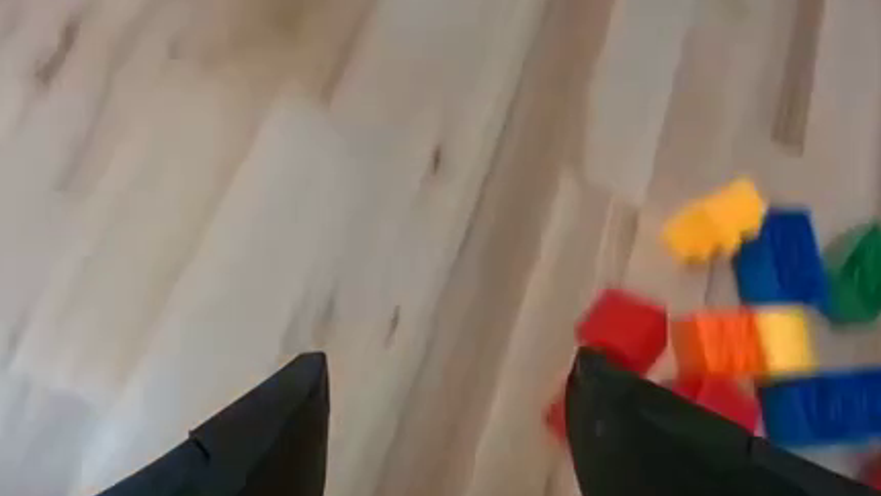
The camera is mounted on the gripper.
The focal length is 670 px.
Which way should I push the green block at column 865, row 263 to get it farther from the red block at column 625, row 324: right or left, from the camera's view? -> right
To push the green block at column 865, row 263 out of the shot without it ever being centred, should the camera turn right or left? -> left
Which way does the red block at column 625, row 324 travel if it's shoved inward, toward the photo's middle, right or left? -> left
